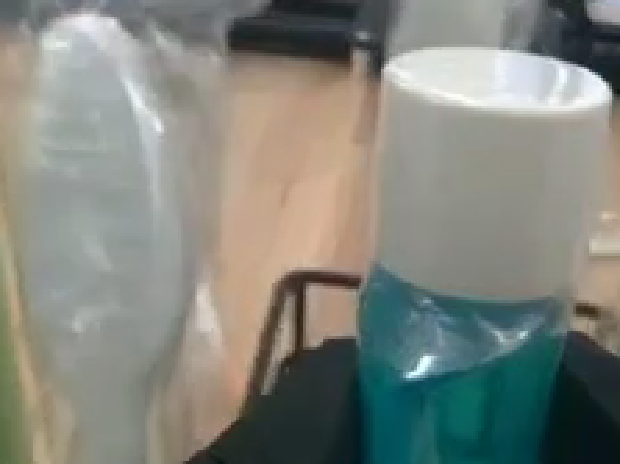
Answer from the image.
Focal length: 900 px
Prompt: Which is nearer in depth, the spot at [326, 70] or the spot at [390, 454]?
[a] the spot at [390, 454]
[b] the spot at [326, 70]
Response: [a]

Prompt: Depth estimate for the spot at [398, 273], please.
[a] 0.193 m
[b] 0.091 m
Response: [b]

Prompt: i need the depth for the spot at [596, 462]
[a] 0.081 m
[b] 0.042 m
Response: [a]

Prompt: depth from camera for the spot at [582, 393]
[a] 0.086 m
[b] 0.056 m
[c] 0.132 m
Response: [a]

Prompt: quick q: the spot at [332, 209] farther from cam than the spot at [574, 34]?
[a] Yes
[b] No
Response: [b]

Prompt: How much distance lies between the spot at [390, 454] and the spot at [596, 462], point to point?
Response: 0.021 m

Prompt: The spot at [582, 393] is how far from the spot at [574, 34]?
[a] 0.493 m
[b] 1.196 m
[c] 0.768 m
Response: [a]

